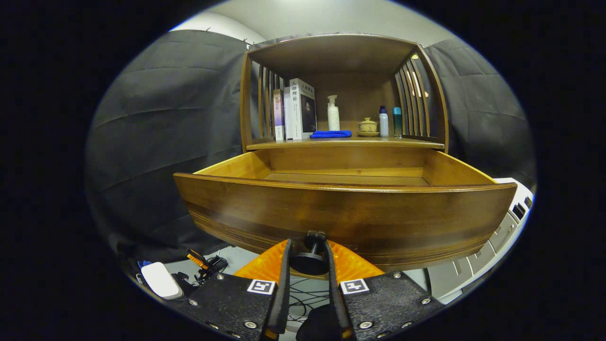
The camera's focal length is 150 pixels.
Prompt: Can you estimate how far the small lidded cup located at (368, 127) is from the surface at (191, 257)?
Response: roughly 113.7 centimeters

